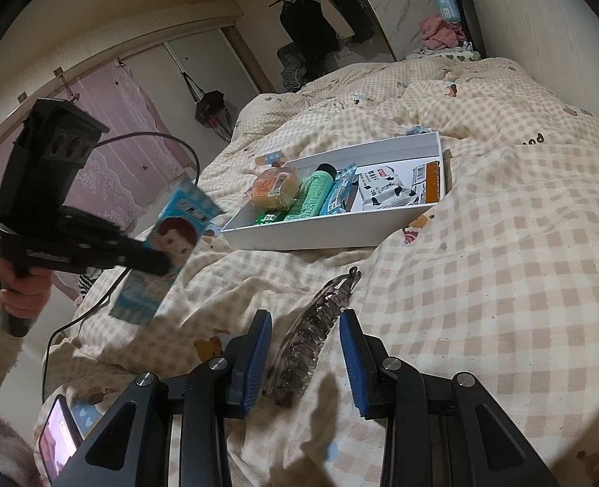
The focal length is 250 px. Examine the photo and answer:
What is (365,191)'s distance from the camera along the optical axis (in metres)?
0.27

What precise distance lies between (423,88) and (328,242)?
41.9cm

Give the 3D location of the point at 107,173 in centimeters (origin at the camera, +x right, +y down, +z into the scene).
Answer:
(-126.5, -47.0, 123.2)

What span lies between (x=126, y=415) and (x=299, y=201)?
303 millimetres

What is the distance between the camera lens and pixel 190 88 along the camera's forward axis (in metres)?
1.73

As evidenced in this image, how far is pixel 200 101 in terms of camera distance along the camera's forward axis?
176.8 centimetres

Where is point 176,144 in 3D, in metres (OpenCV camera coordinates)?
(-0.959, -0.771, 1.664)

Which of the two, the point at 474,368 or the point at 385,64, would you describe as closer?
the point at 474,368

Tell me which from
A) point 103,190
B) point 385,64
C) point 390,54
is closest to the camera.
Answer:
point 385,64

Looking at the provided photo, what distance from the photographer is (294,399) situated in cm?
13.9

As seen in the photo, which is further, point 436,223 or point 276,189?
point 276,189

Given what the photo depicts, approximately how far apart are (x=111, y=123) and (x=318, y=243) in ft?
6.00

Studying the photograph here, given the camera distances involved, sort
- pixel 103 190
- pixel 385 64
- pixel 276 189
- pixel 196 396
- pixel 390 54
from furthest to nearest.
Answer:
pixel 390 54
pixel 103 190
pixel 385 64
pixel 276 189
pixel 196 396

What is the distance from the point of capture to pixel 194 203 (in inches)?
6.88

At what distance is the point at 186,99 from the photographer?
5.635 feet

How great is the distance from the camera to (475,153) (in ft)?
0.78

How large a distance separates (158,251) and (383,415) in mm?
171

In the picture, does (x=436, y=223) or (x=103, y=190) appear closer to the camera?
(x=436, y=223)

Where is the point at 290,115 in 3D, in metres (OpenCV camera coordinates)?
(-0.040, -0.538, 0.953)

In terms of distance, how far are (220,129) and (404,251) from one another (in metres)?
2.22

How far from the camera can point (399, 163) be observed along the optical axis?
1.037 feet

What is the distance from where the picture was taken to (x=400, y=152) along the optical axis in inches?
12.76

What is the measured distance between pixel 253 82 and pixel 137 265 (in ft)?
9.59
